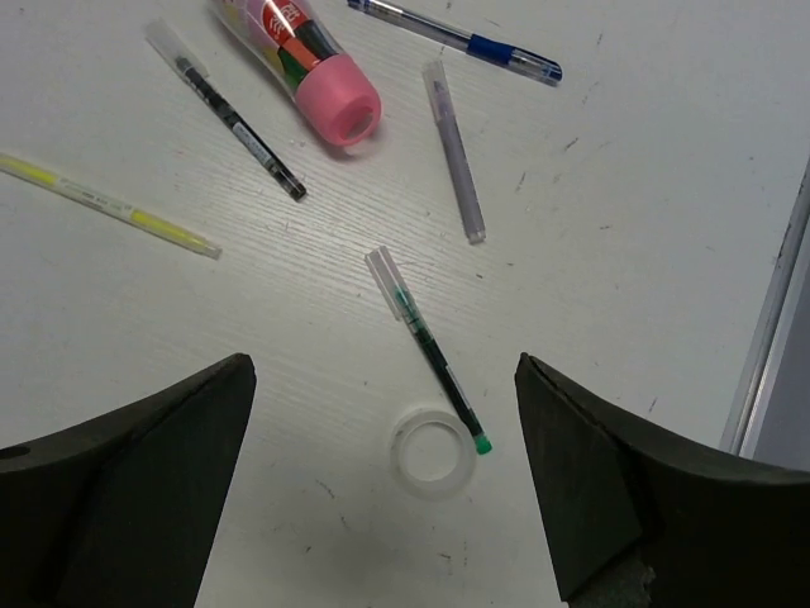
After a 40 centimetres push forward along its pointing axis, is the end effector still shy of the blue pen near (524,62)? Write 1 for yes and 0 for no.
0

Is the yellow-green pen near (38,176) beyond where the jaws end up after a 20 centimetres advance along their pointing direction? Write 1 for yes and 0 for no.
0

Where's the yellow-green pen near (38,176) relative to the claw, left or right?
left

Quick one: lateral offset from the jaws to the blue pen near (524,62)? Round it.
right by 8 centimetres

